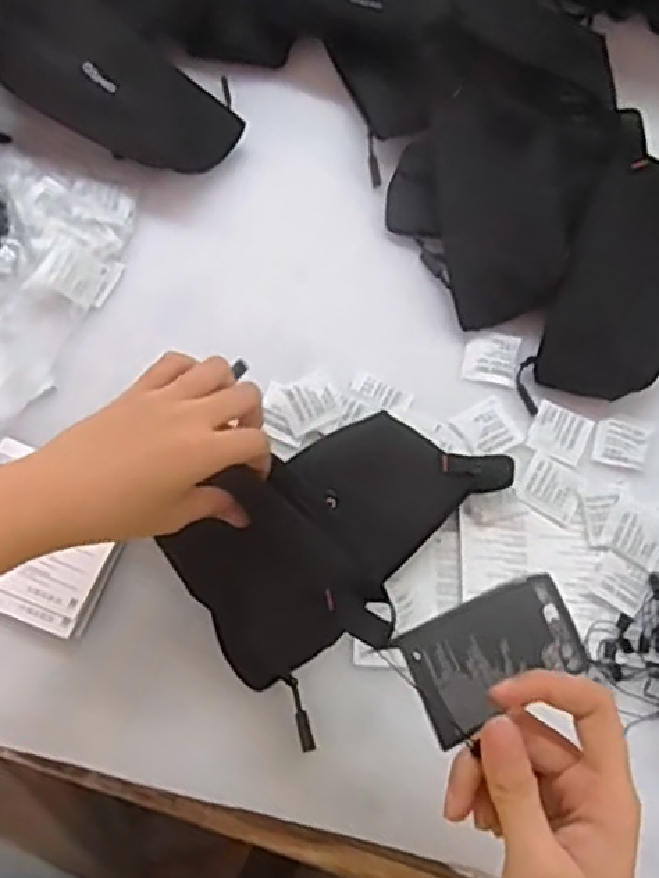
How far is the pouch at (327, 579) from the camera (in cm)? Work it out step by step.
Edges: (514, 463), (301, 746)
Actual size ≈ 21.9 cm
Size in the image = √((514 - 301)² + (746 - 463)²) = 354 px
Focal length ≈ 870 px
Depth = focal length · actual size / size in the image = 870 · 21.9 / 354 = 53.8 cm
